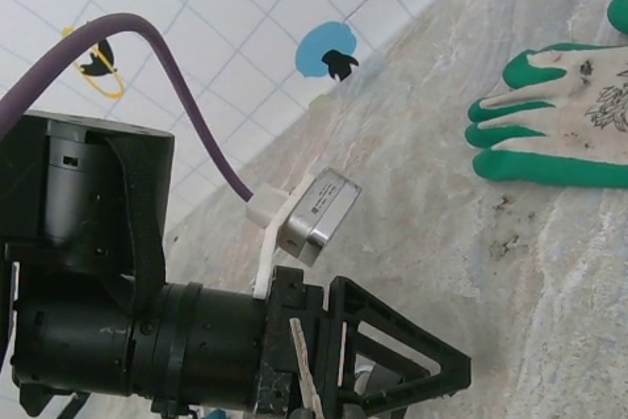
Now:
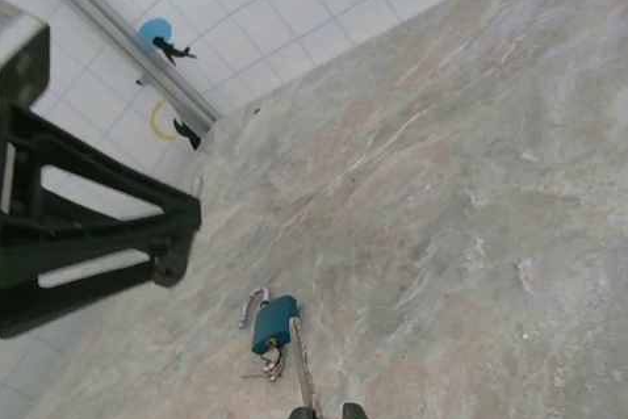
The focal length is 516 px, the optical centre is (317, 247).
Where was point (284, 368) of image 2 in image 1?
out of view
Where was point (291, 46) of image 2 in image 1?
[191, 177]
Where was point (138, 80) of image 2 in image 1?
hidden
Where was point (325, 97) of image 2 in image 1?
[225, 218]
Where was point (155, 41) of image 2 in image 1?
hidden
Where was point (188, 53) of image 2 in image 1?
hidden
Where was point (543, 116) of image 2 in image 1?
[373, 212]
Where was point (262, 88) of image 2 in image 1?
[177, 216]
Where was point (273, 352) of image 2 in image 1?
out of view
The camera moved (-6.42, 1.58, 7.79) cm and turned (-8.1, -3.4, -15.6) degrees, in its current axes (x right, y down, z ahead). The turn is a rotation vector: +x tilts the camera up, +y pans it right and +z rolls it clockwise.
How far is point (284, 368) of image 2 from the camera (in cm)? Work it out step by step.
In image 1: out of view, so can't triangulate
Depth by eye ≈ 35.6 cm
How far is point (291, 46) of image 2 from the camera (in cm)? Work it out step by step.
In image 1: (191, 177)
Lens distortion: small
Corrected for the turn = (191, 177) rotated by (8.1, 3.4, 15.6) degrees = (253, 75)
Disparity in x = 253 − 291 = -38 px
Pixels from centre = 253 − 317 = -64 px
Depth = (focal length × move right − pixels from centre × move ahead) / disparity = (516 × (-6.42) − (-64) × 7.79) / (-38) = (-3312.72 − (-498.56)) / (-38) = -2814.16 / (-38) = 74.1 cm
